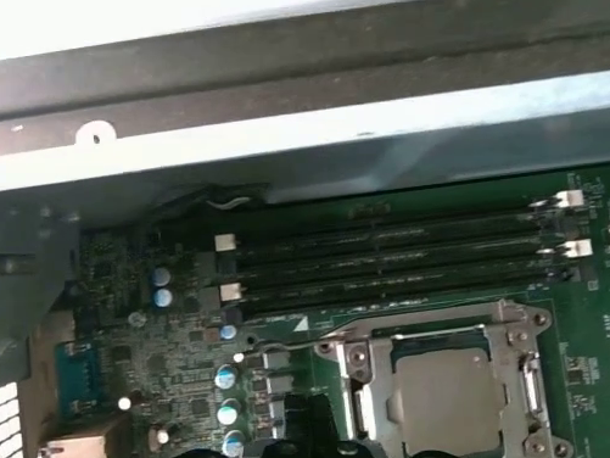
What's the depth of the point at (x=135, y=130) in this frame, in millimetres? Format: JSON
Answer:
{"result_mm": 67}
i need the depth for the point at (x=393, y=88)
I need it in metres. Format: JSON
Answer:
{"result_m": 0.068}
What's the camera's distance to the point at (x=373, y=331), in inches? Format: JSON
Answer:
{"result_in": 8.3}
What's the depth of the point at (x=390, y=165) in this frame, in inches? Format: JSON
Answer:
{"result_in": 6.8}
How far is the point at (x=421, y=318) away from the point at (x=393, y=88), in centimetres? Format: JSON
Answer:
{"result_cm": 16.0}
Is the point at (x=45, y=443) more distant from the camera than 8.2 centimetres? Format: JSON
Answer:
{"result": true}
